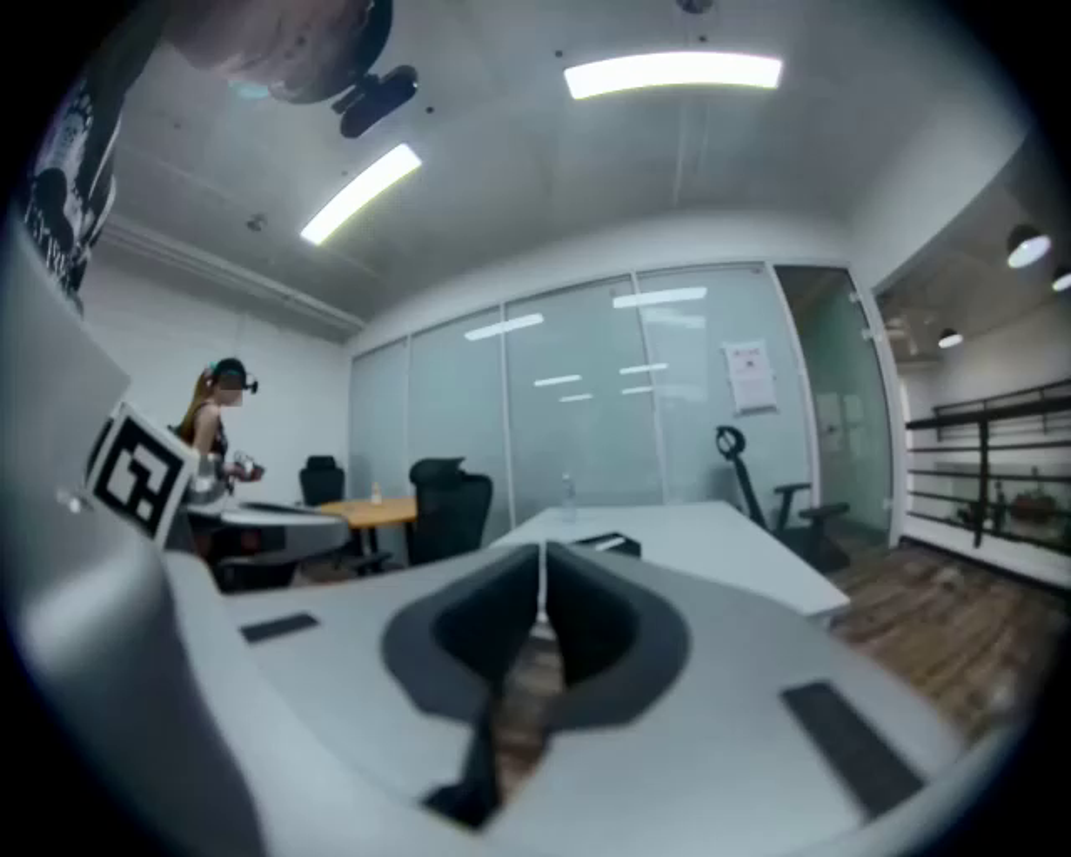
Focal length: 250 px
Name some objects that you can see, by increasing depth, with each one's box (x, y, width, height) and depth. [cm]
clear plastic bottle: [562, 472, 15, 50]; 115.0 cm
black office chair: [408, 459, 86, 107]; 117.1 cm
white paper sheet: [723, 340, 53, 75]; 137.1 cm
wooden table: [318, 497, 99, 55]; 138.1 cm
black office chair: [300, 455, 45, 52]; 224.9 cm

